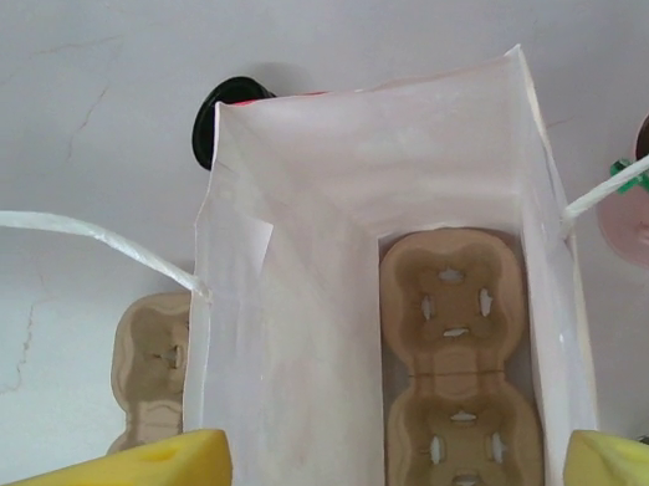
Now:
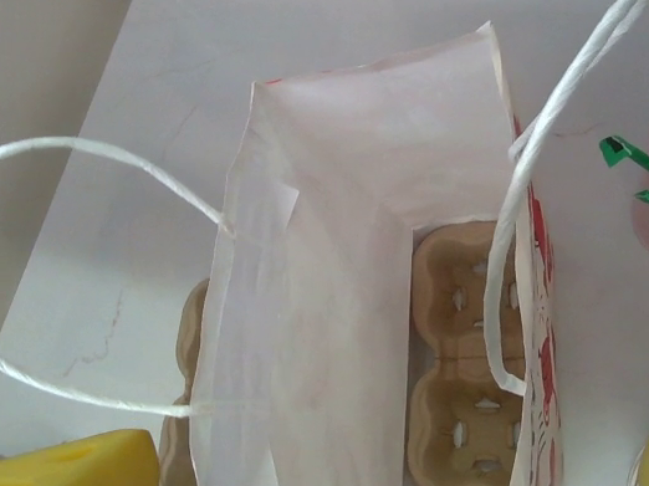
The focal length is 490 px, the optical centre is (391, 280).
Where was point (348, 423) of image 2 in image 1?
[335, 469]
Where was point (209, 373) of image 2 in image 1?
hidden
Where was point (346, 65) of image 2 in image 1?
[284, 47]
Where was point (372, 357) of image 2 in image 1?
[350, 389]
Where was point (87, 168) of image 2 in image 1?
out of view
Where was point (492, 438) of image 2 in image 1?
[471, 451]
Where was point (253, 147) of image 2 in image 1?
[221, 182]
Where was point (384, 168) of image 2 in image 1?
[358, 184]
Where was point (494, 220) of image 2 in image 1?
[464, 227]
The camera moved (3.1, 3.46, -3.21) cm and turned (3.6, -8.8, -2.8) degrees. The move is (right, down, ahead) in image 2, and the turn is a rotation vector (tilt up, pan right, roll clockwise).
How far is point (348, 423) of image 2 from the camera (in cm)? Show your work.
Same point in image 1: (335, 469)
Lens distortion: small
Corrected for the turn = (335, 469) rotated by (-3.6, 8.8, 2.8) degrees = (400, 503)
Shift in y = 503 − 423 = 80 px
Pixels from centre = 503 − 280 = 223 px
Depth = (focal length × move down − pixels from centre × move ahead) ÷ shift = (490 × 3.46 − 223 × (-3.21)) ÷ 80 = (1695.4 − (-715.83)) ÷ 80 = 2411.23 ÷ 80 = 30.1 cm
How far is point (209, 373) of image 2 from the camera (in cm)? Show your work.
Same point in image 1: hidden, so can't triangulate
Estimated depth ≈ 20.1 cm
